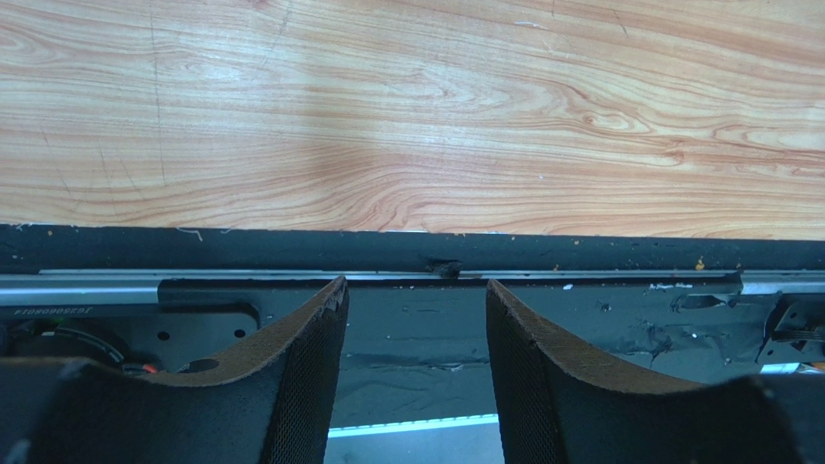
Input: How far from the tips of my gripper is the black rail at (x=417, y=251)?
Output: 122 millimetres
